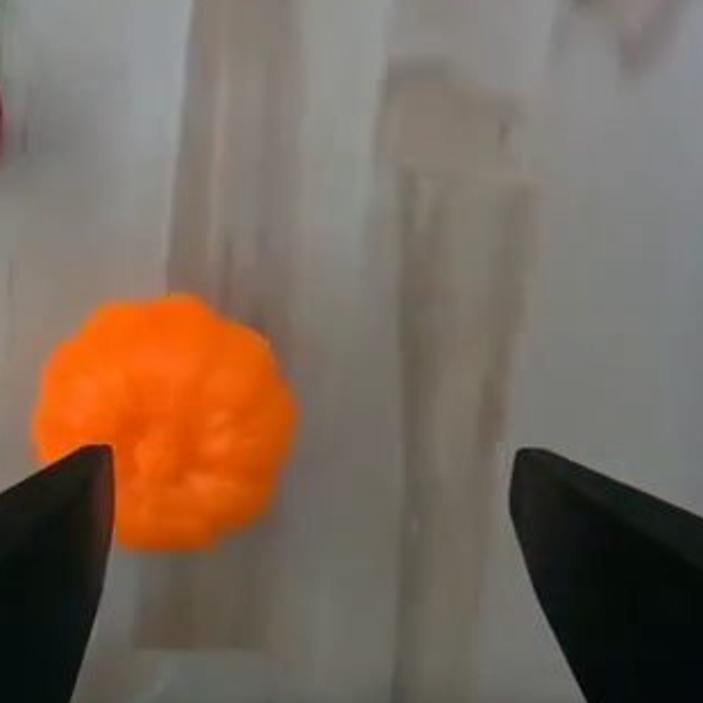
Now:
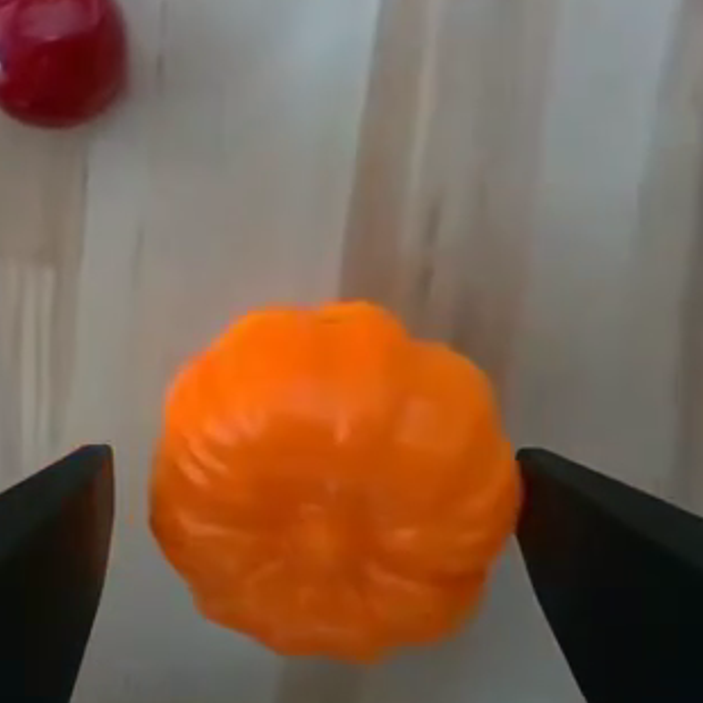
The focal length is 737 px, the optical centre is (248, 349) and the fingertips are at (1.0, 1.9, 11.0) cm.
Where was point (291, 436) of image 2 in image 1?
[140, 384]
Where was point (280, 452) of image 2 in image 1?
[133, 395]
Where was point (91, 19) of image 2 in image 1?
out of view
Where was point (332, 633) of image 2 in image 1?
[175, 526]
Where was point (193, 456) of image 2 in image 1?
[72, 404]
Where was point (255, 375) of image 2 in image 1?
[110, 348]
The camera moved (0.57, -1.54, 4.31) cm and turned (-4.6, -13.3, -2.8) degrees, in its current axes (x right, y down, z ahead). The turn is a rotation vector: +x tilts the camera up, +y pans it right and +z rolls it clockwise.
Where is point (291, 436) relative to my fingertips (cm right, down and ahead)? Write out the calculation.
In image 1: (140, 384)
Lens distortion: small
Without the rotation = (140, 384) rotated by (4.6, 13.3, 2.8) degrees = (312, 323)
Shift in y = 323 − 436 = -113 px
Pixels from centre = 323 − 349 = -26 px
Depth = (focal length × move down − pixels from centre × move ahead) ÷ shift = (737 × (-1.54) − (-26) × 4.31) ÷ (-113) = (-1134.98 − (-112.06)) ÷ (-113) = -1022.92 ÷ (-113) = 9.1 cm
Right of the camera = (x − centre x) × depth ÷ focal length = (291 − 248) × 9.1 ÷ 737 = 0.5 cm
Down from the camera = (y − centre y) × depth ÷ focal length = (436 − 349) × 9.1 ÷ 737 = 1.1 cm
From the fingertips = (right, down, depth) − fingertips = (0.5, 1.1, 9.1) − (1.0, 1.9, 11.0) = (-0.5, -0.8, -1.9) cm
Between the fingers? maybe
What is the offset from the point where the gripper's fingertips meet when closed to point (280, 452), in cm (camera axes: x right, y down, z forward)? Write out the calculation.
In image 1: (133, 395)
Lens distortion: small
Without the rotation = (133, 395) rotated by (4.6, 13.3, 2.8) degrees = (305, 334)
Shift in y = 334 − 452 = -118 px
Pixels from centre = 334 − 349 = -15 px
Depth = (focal length × move down − pixels from centre × move ahead) ÷ shift = (737 × (-1.54) − (-15) × 4.31) ÷ (-118) = (-1134.98 − (-64.65)) ÷ (-118) = -1070.33 ÷ (-118) = 9.1 cm
Right of the camera = (x − centre x) × depth ÷ focal length = (280 − 248) × 9.1 ÷ 737 = 0.4 cm
Down from the camera = (y − centre y) × depth ÷ focal length = (452 − 349) × 9.1 ÷ 737 = 1.3 cm
From the fingertips = (right, down, depth) − fingertips = (0.4, 1.3, 9.1) − (1.0, 1.9, 11.0) = (-0.6, -0.6, -1.9) cm
Between the fingers? maybe
